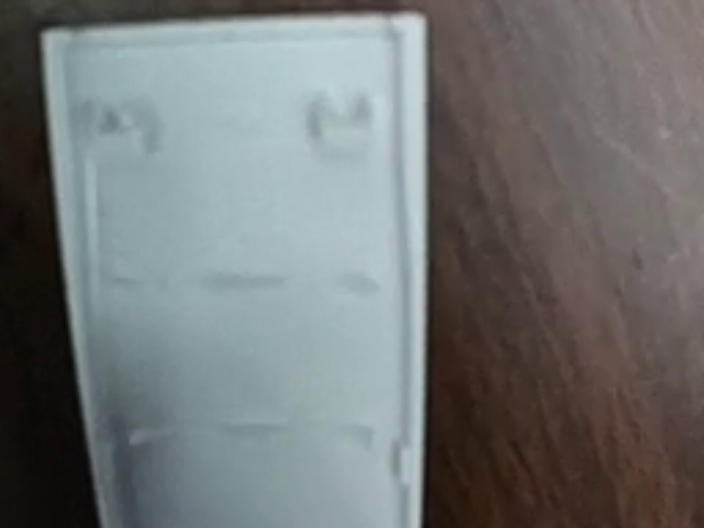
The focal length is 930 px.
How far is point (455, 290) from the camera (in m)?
0.077
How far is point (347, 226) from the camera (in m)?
0.074
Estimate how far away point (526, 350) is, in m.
0.078
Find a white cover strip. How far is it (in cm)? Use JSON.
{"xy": [237, 163], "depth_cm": 7.3}
